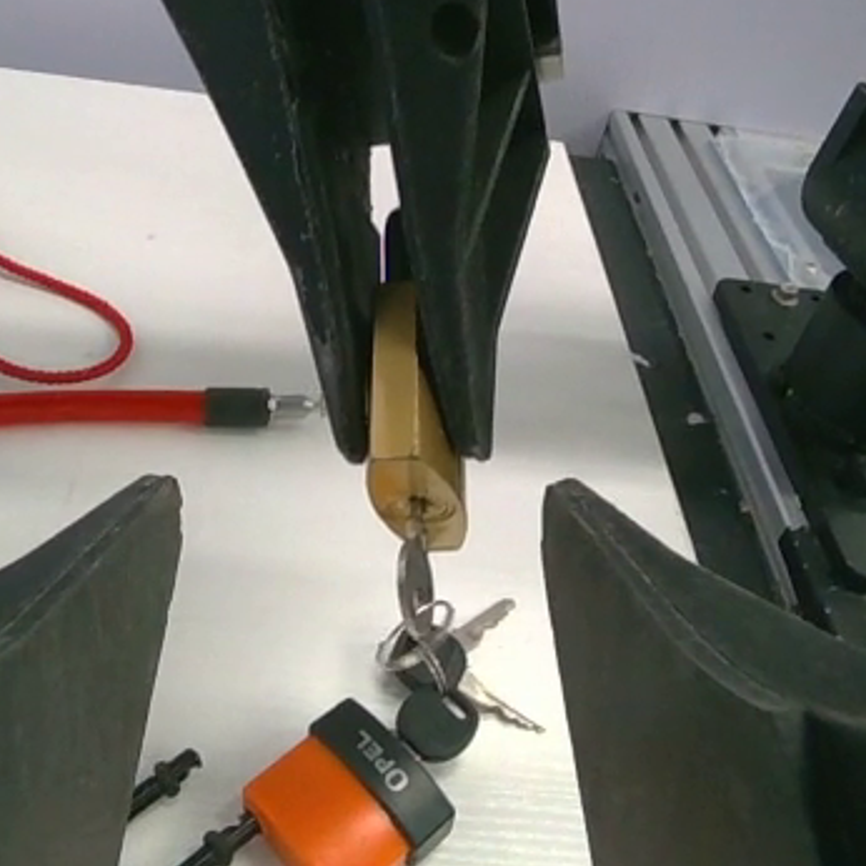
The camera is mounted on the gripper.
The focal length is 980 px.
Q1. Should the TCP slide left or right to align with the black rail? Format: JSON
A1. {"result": "right"}

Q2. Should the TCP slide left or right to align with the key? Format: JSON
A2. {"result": "right"}

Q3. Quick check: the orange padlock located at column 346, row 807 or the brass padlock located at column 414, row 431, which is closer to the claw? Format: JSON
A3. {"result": "brass padlock"}

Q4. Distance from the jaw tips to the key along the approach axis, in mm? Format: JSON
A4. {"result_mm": 7}

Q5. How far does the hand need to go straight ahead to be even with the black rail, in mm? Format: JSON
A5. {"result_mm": 263}

